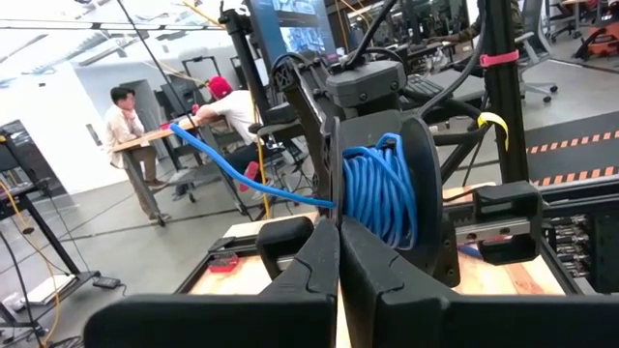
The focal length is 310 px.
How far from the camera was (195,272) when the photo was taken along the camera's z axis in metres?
0.812

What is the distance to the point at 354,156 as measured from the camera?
14.8 cm

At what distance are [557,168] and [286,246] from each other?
89.36 inches

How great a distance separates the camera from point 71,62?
15.962 feet

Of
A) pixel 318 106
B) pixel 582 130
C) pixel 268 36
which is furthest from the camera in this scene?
pixel 582 130

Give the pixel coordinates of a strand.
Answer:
[236, 174]

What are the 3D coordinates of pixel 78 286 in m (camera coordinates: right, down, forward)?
(-1.950, 0.918, 2.590)

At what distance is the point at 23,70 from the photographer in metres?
4.610

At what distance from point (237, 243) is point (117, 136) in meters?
2.906

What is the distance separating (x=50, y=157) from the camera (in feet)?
16.411

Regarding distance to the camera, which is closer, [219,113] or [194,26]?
[219,113]

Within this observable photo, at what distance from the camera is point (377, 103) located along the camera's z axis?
269 millimetres

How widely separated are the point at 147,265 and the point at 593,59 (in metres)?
5.436

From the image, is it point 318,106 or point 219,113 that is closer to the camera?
point 318,106

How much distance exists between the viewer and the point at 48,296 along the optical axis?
242.6 centimetres

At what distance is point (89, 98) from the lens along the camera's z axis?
16.542ft

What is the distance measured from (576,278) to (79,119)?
6359 millimetres

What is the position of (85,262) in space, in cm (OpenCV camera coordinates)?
(-236.3, 89.3, 323.4)
